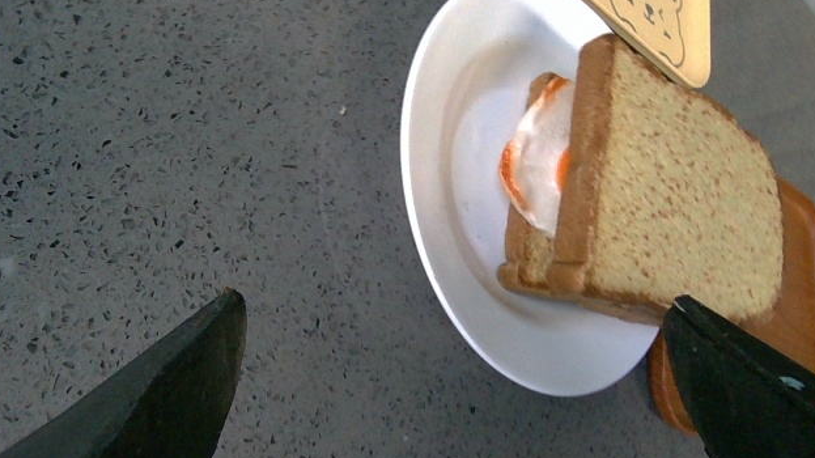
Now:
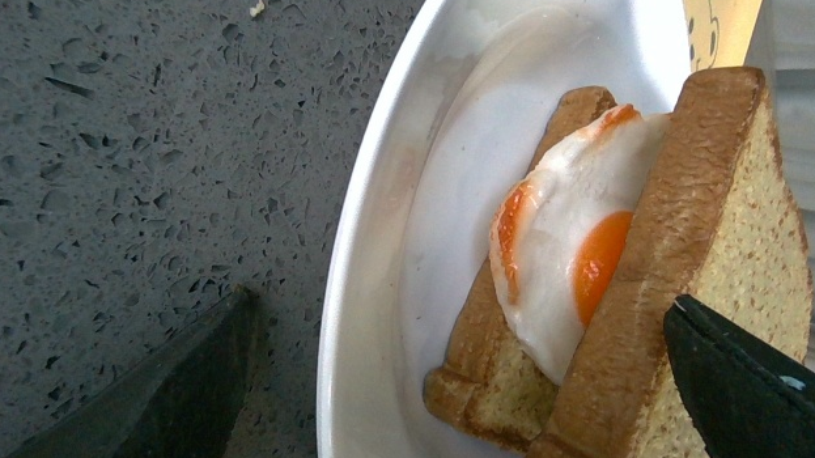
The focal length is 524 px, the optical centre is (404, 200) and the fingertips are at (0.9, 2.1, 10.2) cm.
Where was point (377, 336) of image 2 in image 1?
[455, 252]
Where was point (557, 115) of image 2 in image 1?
[529, 98]
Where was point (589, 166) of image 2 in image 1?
[547, 121]
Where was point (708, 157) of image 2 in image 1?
[594, 91]
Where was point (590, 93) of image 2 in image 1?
[541, 78]
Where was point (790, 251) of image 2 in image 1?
[708, 123]
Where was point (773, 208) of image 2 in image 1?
[670, 102]
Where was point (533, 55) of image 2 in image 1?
[492, 74]
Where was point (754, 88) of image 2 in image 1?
[607, 45]
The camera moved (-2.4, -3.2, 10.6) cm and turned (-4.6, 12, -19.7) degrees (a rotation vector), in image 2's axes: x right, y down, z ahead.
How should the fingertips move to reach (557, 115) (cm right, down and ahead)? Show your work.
In image 1: (529, 98)
Lens distortion: small
With the camera's turn undone = (529, 98) rotated by (4.6, -12, 19.7) degrees = (453, 88)
Disparity in x = 453 - 557 = -104 px
Pixels from centre = 453 - 404 = 49 px
Depth = (focal length * move right - pixels from centre * move ahead) / disparity = (524 * (-2.4) - 49 * 10.6) / (-104) = (-1257.6 - 519.4) / (-104) = -1777 / (-104) = 17.1 cm
Right of the camera = (x - centre x) * depth / focal length = (557 - 404) * 17.1 / 524 = 5.0 cm
Down from the camera = (y - centre y) * depth / focal length = (115 - 200) * 17.1 / 524 = -2.8 cm
Offset = (right, down, depth) - fingertips = (5.0, -2.8, 17.1) - (0.9, 2.1, 10.2) = (4.1, -4.9, 6.9) cm
If I closed now, would that point be between the fingertips? no
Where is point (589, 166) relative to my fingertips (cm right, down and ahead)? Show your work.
In image 1: (547, 121)
Lens distortion: small
With the camera's turn undone = (547, 121) rotated by (4.6, -12, 19.7) degrees = (461, 115)
Disparity in x = 461 - 589 = -128 px
Pixels from centre = 461 - 404 = 57 px
Depth = (focal length * move right - pixels from centre * move ahead) / disparity = (524 * (-2.4) - 57 * 10.6) / (-128) = (-1257.6 - 604.2) / (-128) = -1861.8 / (-128) = 14.5 cm
Right of the camera = (x - centre x) * depth / focal length = (589 - 404) * 14.5 / 524 = 5.1 cm
Down from the camera = (y - centre y) * depth / focal length = (166 - 200) * 14.5 / 524 = -0.9 cm
Offset = (right, down, depth) - fingertips = (5.1, -0.9, 14.5) - (0.9, 2.1, 10.2) = (4.2, -3.0, 4.3) cm
If I closed now, would that point be between the fingertips? no
